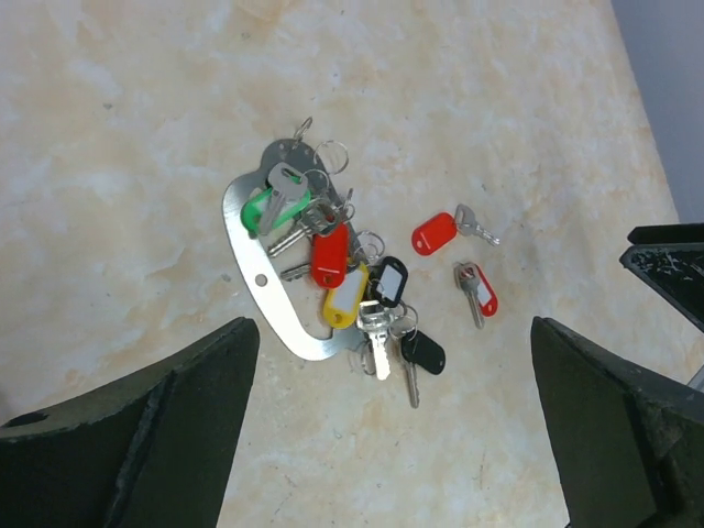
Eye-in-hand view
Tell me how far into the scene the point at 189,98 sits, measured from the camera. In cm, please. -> In camera coordinates, the point at 189,98 has a depth of 29 cm.
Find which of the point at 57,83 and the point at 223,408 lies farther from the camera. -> Looking at the point at 57,83 and the point at 223,408, the one further back is the point at 57,83.
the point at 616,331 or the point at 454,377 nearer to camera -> Out of the point at 616,331 and the point at 454,377, closest to the camera is the point at 454,377.
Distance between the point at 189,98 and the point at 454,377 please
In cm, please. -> The Euclidean distance from the point at 189,98 to the point at 454,377 measures 26 cm.
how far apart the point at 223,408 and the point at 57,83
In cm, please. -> Going straight from the point at 223,408 to the point at 57,83 covers 22 cm.
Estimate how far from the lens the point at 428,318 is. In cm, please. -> The point at 428,318 lies at roughly 35 cm from the camera.
